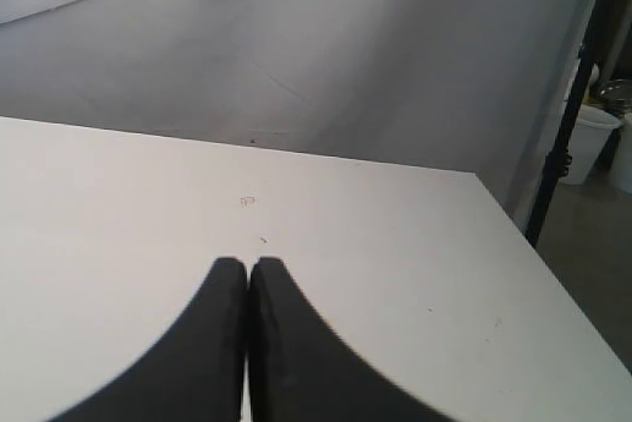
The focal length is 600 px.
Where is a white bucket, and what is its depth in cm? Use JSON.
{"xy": [595, 124], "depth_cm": 242.6}
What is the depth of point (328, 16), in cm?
94.3
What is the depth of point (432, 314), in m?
0.482
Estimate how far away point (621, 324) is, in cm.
172.5
